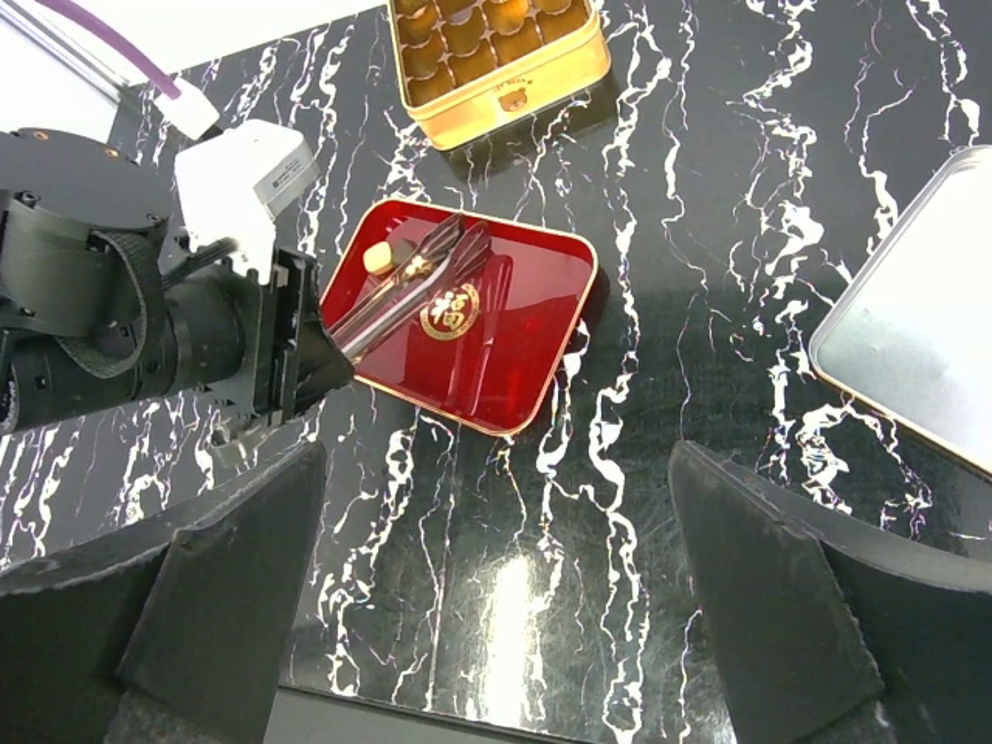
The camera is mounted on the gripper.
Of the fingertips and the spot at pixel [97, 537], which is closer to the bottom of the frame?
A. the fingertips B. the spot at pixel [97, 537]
B.
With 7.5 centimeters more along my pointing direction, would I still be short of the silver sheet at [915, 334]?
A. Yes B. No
A.
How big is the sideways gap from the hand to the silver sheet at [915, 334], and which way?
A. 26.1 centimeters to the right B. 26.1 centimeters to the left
A.
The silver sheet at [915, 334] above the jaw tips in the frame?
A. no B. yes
B.
